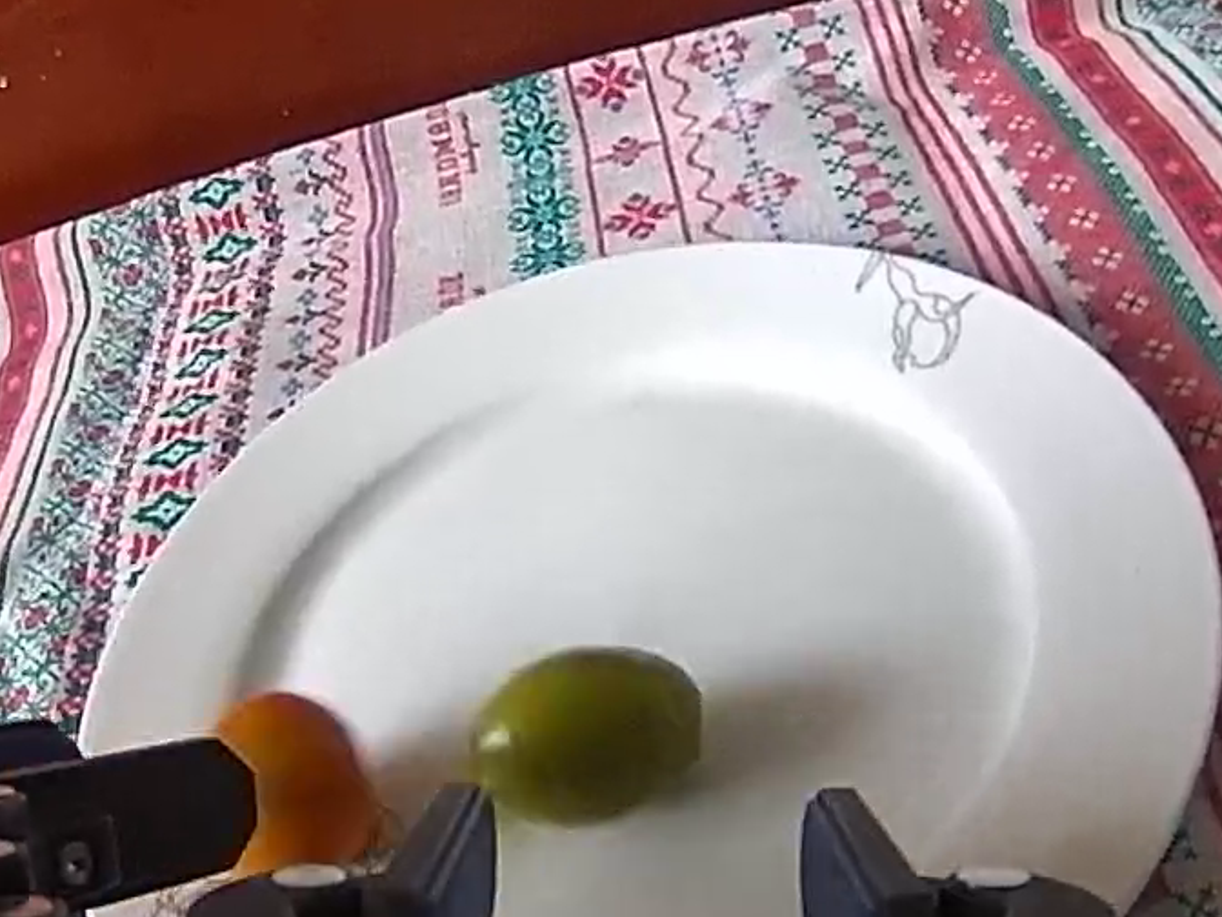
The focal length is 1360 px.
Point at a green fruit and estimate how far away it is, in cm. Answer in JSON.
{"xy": [588, 734], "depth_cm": 20.4}
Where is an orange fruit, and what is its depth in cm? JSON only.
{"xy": [315, 806], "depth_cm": 20.4}
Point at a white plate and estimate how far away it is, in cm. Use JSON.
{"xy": [911, 535], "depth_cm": 23.7}
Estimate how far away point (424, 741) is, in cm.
23.3
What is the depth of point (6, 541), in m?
0.310
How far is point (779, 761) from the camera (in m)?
0.213
